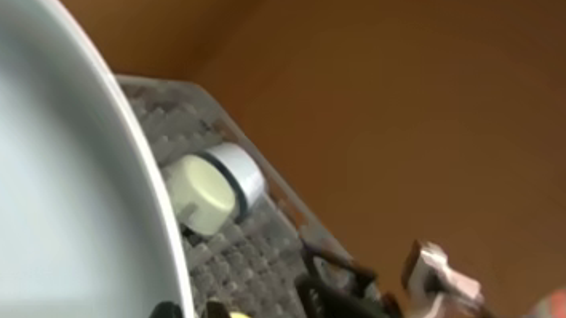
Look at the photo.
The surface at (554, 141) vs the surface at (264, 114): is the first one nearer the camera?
Yes.
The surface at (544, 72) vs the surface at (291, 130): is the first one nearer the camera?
Yes.
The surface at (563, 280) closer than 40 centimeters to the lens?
No.
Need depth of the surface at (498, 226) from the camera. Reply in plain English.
It's about 101 centimeters away.
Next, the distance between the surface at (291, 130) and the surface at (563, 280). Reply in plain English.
Estimated: 55 centimeters.
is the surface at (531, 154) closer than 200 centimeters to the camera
Yes.
